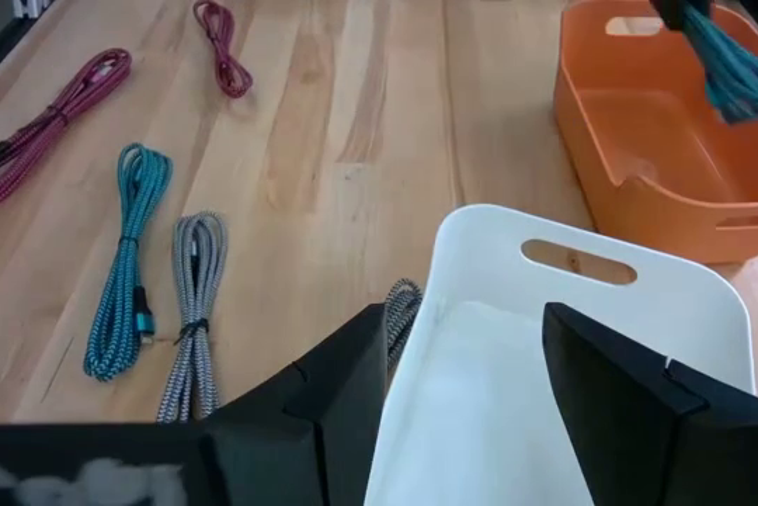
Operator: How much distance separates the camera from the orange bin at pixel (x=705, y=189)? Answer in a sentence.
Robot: The scene depth at the orange bin is 34.5 cm.
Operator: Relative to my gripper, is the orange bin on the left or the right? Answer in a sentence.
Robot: With respect to the fingers, the orange bin is located on the right.
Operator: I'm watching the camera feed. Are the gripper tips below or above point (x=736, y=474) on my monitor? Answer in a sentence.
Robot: In the picture, the gripper tips are above point (x=736, y=474).
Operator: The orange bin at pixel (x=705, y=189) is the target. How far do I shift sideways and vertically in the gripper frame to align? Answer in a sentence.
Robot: Aligning the claw with the orange bin at pixel (x=705, y=189) in the gripper frame takes 19.4 cm right and 2.2 cm down.
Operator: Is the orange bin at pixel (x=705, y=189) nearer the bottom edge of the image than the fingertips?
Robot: No.
